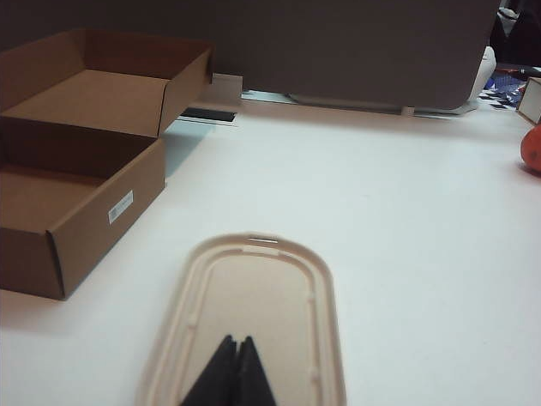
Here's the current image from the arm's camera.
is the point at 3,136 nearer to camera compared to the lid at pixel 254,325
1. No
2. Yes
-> 1.
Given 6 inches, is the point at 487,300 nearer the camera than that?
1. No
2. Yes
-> 1.
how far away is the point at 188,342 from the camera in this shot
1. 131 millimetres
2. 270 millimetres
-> 2.
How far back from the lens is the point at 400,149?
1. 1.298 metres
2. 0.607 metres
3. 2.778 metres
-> 2.
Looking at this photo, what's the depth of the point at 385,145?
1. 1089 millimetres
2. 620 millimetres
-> 2.
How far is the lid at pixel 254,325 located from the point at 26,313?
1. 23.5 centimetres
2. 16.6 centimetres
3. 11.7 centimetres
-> 2.
